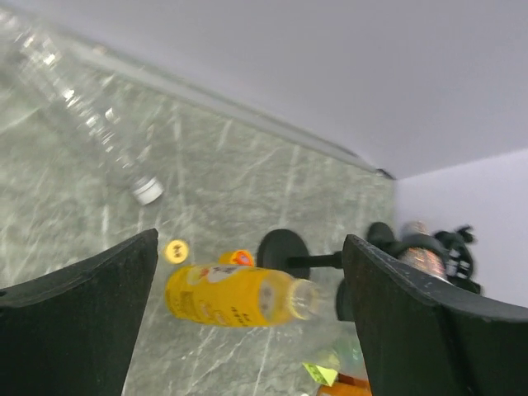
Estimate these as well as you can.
1. Position of the bottle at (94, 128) w.r.t. the fingertips, camera axes x right, y down, z forward, in cm.
(-19.2, -10.2, 22.8)
